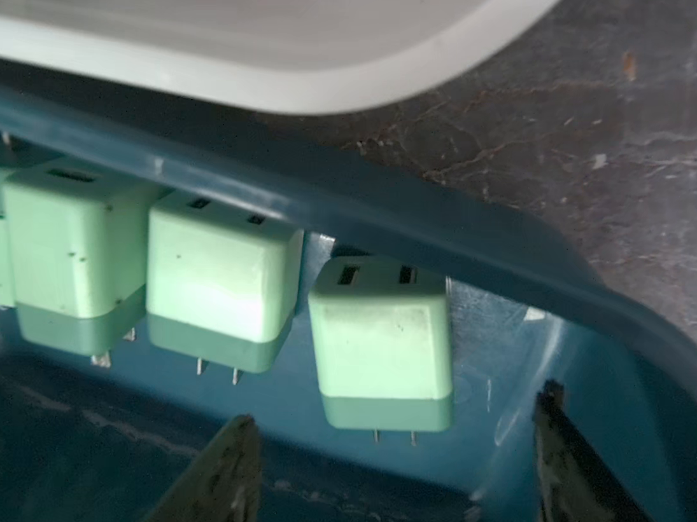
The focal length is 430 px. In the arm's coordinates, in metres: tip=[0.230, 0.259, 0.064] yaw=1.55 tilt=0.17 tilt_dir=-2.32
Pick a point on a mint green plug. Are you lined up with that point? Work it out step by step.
Mint green plug: pixel (380, 319)
Where the gripper would land: (407, 357)
Gap right in the image: about -0.007 m
Gap up in the image: about 0.012 m
Image right, in the arm's axes = (cos(yaw), sin(yaw)) = (cos(1.55), sin(1.55)) = (0.021, 1.000)
Image up, in the arm's axes = (-sin(yaw), cos(yaw)) = (-1.000, 0.021)
Move = gap right * image right + gap up * image up = -0.007 * (0.021, 1.000) + 0.012 * (-1.000, 0.021) = (-0.012, -0.007) m
New position = tip + move = (0.230, 0.259) + (-0.012, -0.007) = (0.218, 0.252) m
Length of the move = sqrt((-0.012)^2 + (-0.007)^2) = 0.014 m
Lined up (within 0.02 m)? 0.014 < 0.02, so yes
